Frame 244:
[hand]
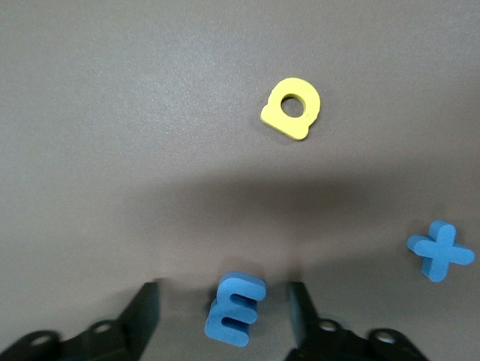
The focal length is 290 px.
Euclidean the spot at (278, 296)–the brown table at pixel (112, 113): 13 centimetres
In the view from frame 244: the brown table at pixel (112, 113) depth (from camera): 14 centimetres
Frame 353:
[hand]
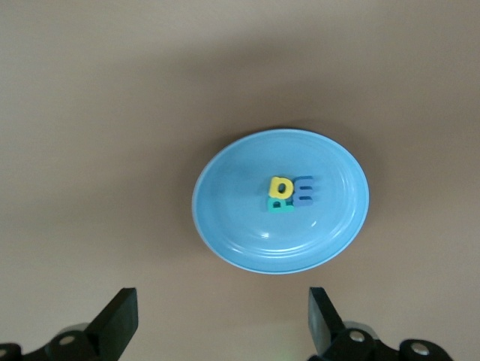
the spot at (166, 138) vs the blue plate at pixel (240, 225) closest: the spot at (166, 138)
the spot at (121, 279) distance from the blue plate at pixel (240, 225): 20 centimetres
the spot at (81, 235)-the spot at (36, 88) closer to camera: the spot at (36, 88)
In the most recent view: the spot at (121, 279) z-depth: 41 centimetres
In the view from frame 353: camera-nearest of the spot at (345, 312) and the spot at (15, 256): the spot at (15, 256)
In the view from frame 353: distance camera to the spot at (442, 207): 35 centimetres
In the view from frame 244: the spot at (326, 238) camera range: 15 centimetres
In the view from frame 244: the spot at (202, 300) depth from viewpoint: 16 centimetres
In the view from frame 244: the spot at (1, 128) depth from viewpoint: 15 centimetres
